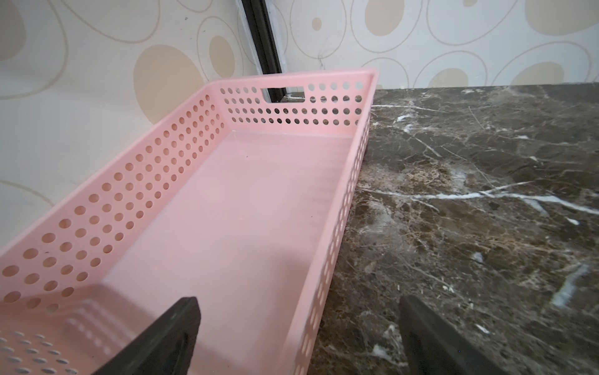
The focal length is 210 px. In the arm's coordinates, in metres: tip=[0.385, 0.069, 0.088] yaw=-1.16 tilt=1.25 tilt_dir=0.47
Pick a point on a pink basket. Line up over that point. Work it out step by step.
Pink basket: pixel (129, 195)
Going straight down, the gripper lands at: (297, 306)
Error right in the picture: about -0.192 m
Error up in the picture: about 0.126 m
Picture right, in the arm's axes = (cos(yaw), sin(yaw)) = (cos(-1.16), sin(-1.16)) = (0.399, -0.917)
Picture up, in the arm's axes = (-sin(yaw), cos(yaw)) = (0.917, 0.399)
Move = error right * picture right + error up * picture up = -0.192 * (0.399, -0.917) + 0.126 * (0.917, 0.399) = (0.039, 0.226) m
Target = tip + move = (0.385, 0.069) + (0.039, 0.226) = (0.424, 0.295) m
Distance to move = sqrt(0.039^2 + 0.226^2) = 0.229 m
Lined up already (within 0.02 m)? 0.229 >= 0.02, so no
